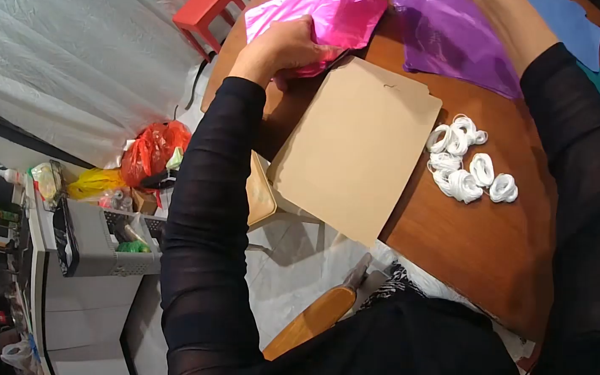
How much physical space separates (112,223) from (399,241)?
4.066 ft

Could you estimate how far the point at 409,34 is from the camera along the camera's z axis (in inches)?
11.47

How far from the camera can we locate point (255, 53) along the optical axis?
0.784 feet

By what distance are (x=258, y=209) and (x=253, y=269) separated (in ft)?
2.019

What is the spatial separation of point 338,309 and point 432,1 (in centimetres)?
53.6

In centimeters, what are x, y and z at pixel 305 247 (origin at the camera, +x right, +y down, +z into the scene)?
(2.5, 26.5, 113.0)

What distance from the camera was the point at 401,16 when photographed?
0.981 feet

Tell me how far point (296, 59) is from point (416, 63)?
156 millimetres

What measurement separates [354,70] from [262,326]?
47.04 inches

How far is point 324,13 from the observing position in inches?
13.49

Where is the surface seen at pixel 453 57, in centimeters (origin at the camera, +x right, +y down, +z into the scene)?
(20.4, -17.0, 26.7)

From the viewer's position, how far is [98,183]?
1.181m

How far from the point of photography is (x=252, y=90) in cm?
24.7

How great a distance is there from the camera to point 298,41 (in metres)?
0.261

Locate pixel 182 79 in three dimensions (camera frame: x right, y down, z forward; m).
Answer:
(-0.756, -0.667, 1.415)

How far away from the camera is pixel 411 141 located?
0.248 metres

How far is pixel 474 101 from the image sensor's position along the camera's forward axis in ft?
0.843

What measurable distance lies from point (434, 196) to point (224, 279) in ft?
0.789
